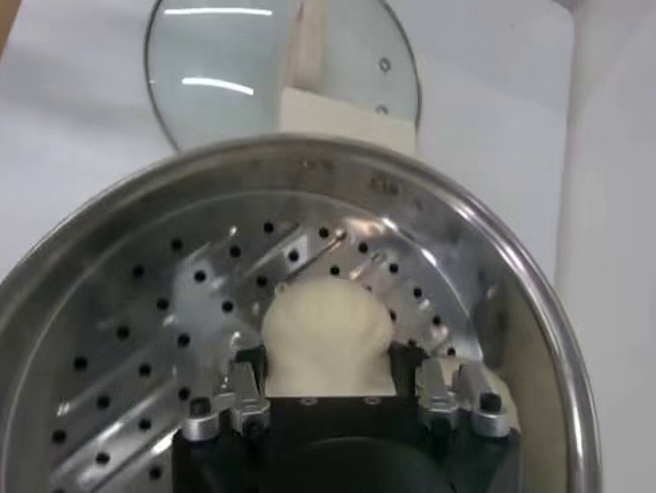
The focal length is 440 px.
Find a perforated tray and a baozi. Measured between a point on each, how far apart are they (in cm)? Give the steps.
Perforated tray: at (121, 335), depth ≈ 23.7 cm
Baozi: at (327, 328), depth ≈ 21.8 cm
Difference in the image plane ≈ 11.1 cm
Depth difference = 23.7 - 21.8 = 1.9 cm
Distance = sqrt(difference in the image plane^2 + depth difference^2) = sqrt(11.1^2 + 1.9^2) = 11.3 cm
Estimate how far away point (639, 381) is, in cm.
40.2
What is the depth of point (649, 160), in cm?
44.3
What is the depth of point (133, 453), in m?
0.229
